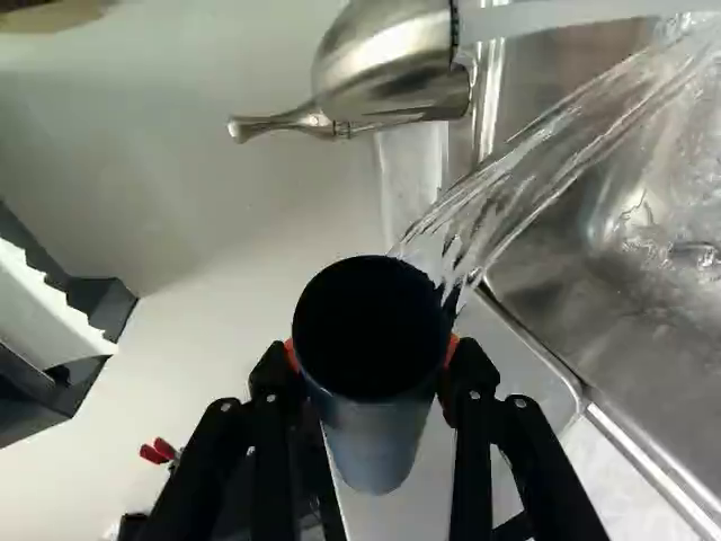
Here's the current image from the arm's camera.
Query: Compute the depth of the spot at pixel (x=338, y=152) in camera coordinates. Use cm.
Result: Somewhere near 40.9 centimeters.
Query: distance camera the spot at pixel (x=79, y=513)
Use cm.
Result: 64.7 centimeters, roughly.
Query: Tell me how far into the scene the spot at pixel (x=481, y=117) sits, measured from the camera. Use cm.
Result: Somewhere near 30.7 centimeters.
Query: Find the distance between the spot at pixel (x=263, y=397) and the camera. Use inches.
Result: Looks like 4.7 inches.
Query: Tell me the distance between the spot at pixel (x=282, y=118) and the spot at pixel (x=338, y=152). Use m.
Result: The distance is about 0.147 meters.
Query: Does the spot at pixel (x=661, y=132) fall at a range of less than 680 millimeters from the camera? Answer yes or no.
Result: Yes
